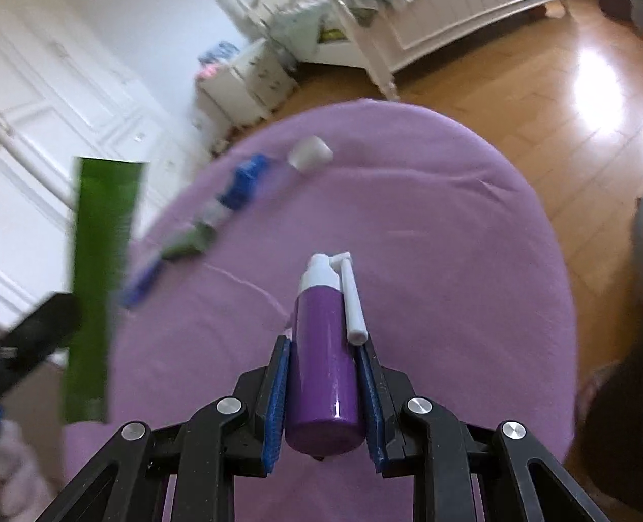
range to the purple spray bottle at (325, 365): 96 millimeters
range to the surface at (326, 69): 2411 millimeters
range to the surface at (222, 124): 2524 millimeters
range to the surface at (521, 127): 934 millimeters
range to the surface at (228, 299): 276 millimeters
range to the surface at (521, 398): 107 millimeters
